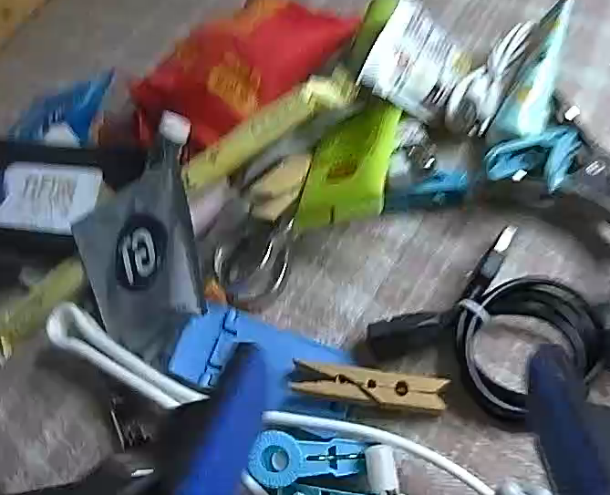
Determine the distance from the point at 191,118 to the point at 77,38. In m, please.
0.257 m

I need the actual distance from the point at 366,135 to the point at 397,325, not the on-screen one. In m, please.
0.086 m

Which sits closer to the camera, the point at 191,118 or the point at 77,38, in this frame?
the point at 191,118

Report the depth value at the point at 366,135. In m, please.
0.244 m

Work out how far the point at 349,258 is from the point at 511,149. In m, please.
0.085 m

The point at 109,487 and the point at 349,258: which is further from the camera?
the point at 349,258

What is the distance between the camera and the point at 511,149, in m?
0.217 m

